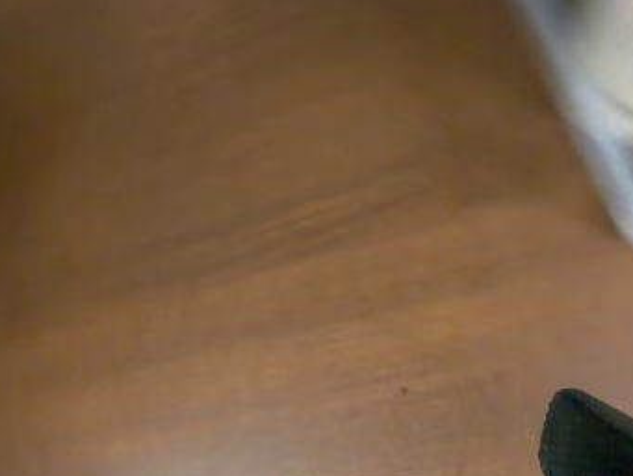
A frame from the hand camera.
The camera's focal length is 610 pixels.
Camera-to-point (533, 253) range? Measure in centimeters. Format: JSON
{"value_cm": 38}
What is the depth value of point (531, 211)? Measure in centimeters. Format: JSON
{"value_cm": 38}
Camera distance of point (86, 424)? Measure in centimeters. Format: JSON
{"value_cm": 45}
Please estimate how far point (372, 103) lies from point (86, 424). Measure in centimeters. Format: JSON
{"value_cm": 32}
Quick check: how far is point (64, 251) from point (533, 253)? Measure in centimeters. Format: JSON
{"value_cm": 34}
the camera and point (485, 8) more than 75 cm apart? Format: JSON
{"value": false}
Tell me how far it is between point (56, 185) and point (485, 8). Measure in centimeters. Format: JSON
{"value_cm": 34}
